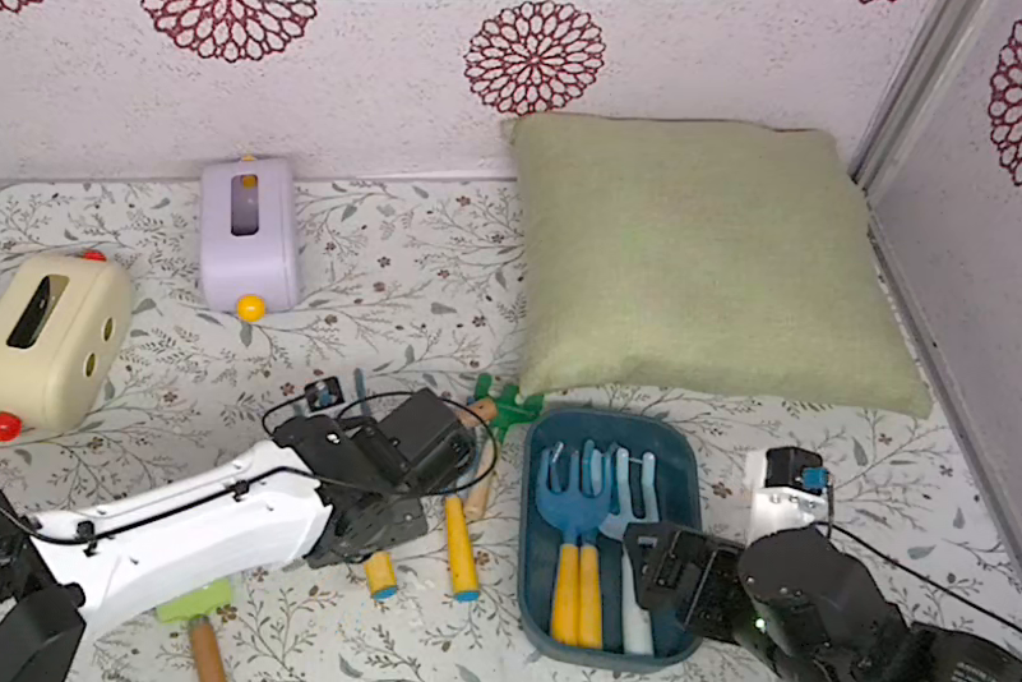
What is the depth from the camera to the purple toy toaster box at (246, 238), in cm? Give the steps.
Real size ≈ 11.0 cm
Edges: (198, 238), (295, 238)
Size in pixels = 295 - 198 = 97 px
Focal length ≈ 950 px
Depth = focal length * real size / size in pixels = 950 * 11.0 / 97 = 107.7 cm
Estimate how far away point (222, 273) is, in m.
1.045
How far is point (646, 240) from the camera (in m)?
1.006
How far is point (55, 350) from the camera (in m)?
0.952
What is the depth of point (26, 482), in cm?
97.1
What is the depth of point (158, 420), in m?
1.021
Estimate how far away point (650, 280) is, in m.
0.979
